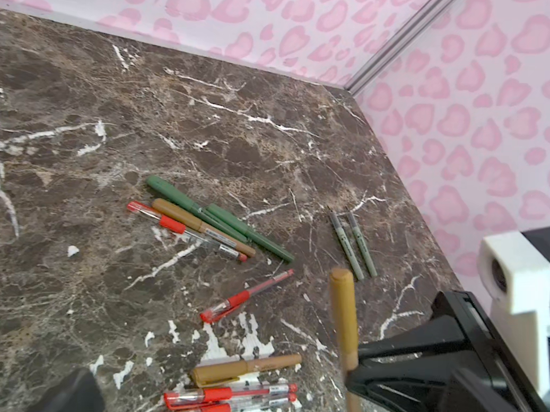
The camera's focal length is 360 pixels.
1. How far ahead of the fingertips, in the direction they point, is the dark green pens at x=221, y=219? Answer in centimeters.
31.0cm along the approach axis.
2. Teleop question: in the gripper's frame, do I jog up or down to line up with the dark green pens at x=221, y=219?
The gripper should go down.
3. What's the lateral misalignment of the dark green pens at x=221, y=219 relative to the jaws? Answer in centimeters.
I'd say 5.8cm to the left.
